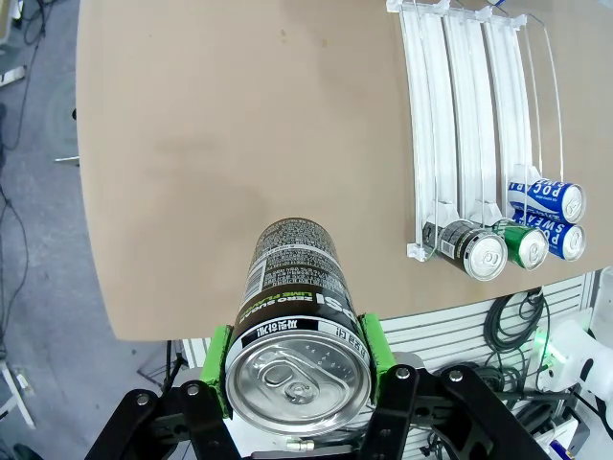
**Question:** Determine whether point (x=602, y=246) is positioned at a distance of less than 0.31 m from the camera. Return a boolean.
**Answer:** False

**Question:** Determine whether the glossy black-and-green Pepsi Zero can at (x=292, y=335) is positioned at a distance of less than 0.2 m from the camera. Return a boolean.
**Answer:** True

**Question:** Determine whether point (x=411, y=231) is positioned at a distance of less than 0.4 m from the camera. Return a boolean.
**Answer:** False

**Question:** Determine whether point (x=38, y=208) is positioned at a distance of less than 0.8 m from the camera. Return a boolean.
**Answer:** False

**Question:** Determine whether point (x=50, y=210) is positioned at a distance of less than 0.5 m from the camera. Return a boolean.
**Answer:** False

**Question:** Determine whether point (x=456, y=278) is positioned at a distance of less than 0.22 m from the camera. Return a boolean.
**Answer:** False

